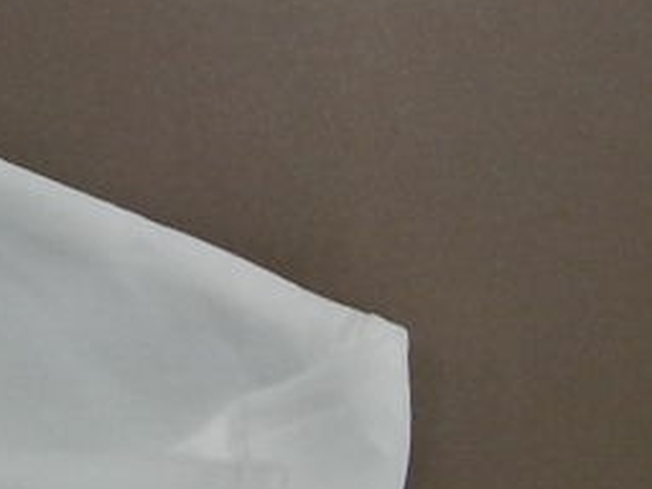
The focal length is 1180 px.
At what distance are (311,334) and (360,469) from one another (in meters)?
0.029

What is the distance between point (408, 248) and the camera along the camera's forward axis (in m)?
0.261

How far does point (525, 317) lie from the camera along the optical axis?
0.869 feet

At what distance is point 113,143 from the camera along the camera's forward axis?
9.86 inches

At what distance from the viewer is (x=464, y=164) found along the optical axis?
0.267 meters

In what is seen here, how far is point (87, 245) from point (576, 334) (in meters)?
0.108

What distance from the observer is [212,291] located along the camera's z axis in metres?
0.249

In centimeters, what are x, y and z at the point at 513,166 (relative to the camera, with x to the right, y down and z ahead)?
(4.1, -1.8, 26.9)

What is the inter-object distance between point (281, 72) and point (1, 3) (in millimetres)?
64

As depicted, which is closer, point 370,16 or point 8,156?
point 8,156

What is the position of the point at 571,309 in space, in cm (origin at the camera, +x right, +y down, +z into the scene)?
(5.3, 1.4, 26.7)

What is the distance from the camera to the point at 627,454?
266 mm

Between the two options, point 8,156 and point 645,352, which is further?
point 645,352

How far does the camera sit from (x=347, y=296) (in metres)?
0.257

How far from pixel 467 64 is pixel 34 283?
0.108 m

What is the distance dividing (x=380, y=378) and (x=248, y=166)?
5.3cm

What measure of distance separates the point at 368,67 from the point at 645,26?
67 millimetres

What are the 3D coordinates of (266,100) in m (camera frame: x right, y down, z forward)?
(-0.013, -0.032, 0.259)

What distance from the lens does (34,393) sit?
0.239 metres

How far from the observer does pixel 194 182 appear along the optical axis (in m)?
0.253
